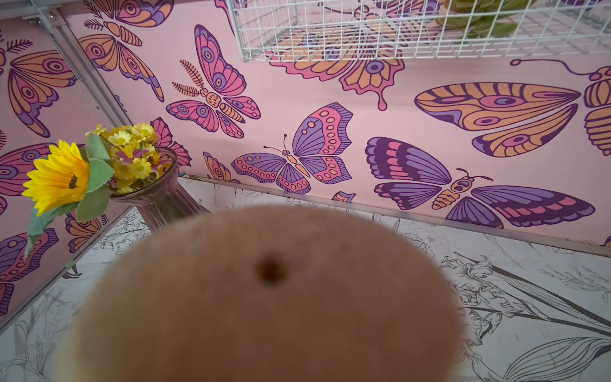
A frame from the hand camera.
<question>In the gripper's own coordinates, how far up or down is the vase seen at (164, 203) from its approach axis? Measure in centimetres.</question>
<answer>down: 6.6</answer>
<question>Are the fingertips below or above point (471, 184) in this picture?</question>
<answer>Below.</answer>
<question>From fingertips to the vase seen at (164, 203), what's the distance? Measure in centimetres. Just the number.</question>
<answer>28.3</answer>
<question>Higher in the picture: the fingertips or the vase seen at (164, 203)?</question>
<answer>The vase seen at (164, 203).</answer>
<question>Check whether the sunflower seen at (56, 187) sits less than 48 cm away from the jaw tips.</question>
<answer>Yep.</answer>
